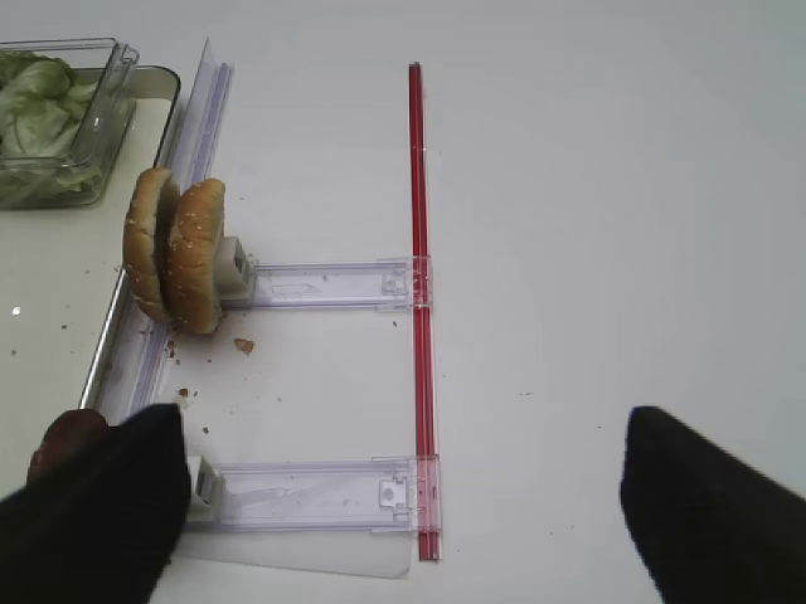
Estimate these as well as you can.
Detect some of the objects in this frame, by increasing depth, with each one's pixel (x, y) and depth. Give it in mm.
- brown round food: [72, 430]; 275 mm
- clear plastic rail: [398, 495]; 325 mm
- brown round food: [195, 235]; 327 mm
- brown round food: [155, 198]; 328 mm
- red strip: [425, 410]; 351 mm
- clear plastic rail: [391, 285]; 402 mm
- metal tray: [59, 268]; 412 mm
- clear plastic container: [59, 145]; 435 mm
- green lettuce: [44, 103]; 443 mm

